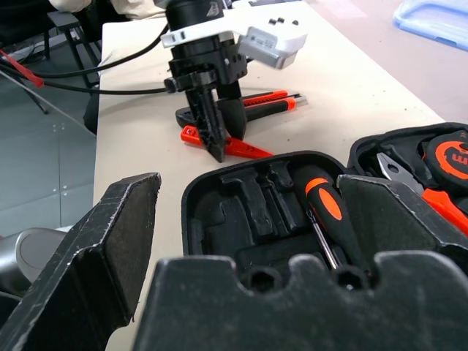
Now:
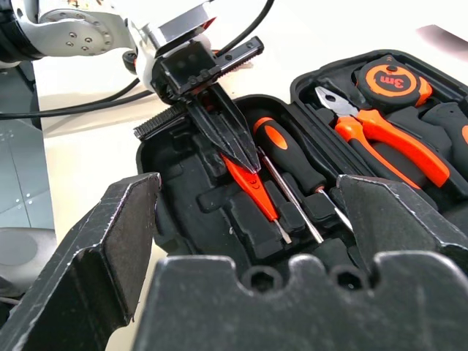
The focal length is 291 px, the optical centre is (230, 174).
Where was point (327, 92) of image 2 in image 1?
[389, 161]
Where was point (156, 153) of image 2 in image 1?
[202, 196]
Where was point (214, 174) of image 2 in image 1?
[258, 232]
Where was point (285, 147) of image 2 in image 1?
[339, 217]
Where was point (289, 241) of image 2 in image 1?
hidden
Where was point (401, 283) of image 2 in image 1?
on the gripper
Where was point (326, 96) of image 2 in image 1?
[388, 165]
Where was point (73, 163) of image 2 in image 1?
hidden
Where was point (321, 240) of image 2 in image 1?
hidden
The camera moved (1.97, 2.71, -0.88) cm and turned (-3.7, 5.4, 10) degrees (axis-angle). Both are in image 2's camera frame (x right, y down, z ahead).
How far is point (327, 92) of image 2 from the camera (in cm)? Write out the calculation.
Match in image 1: (389, 161)
Lens distortion: small
With the camera's turn undone = (389, 161) rotated by (3.7, -5.4, -10) degrees = (350, 119)
Disparity in y = 119 - 92 = 27 px
Pixels from centre = 119 - 174 = -55 px
Depth = (focal length · move down - pixels from centre · move ahead) / disparity = (291 · 2.71 - (-55) · (-0.88)) / 27 = (788.61 - 48.4) / 27 = 740.21 / 27 = 27.4 cm
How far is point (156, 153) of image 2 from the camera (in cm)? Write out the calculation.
Match in image 1: (202, 196)
Lens distortion: small
With the camera's turn undone = (202, 196) rotated by (3.7, -5.4, -10) degrees = (177, 184)
Disparity in y = 184 - 153 = 31 px
Pixels from centre = 184 - 174 = 10 px
Depth = (focal length · move down - pixels from centre · move ahead) / disparity = (291 · 2.71 - 10 · (-0.88)) / 31 = (788.61 - (-8.8)) / 31 = 797.41 / 31 = 25.7 cm
